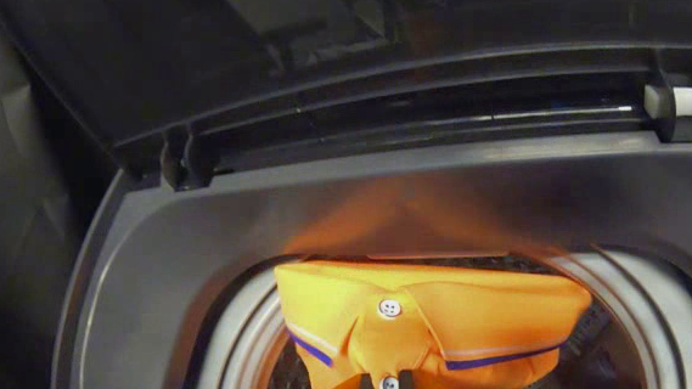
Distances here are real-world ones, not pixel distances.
### what is distance between the spot at x=493, y=311 and the spot at x=74, y=154
Approximately 63.9 cm

### Which is farther from the spot the photo was taken from, the spot at x=74, y=154 or the spot at x=493, y=311?
The spot at x=74, y=154

### What is the distance between the camera and the spot at x=76, y=236?
Approximately 51.8 cm

### depth from camera for the spot at x=72, y=207
Approximately 51.6 cm

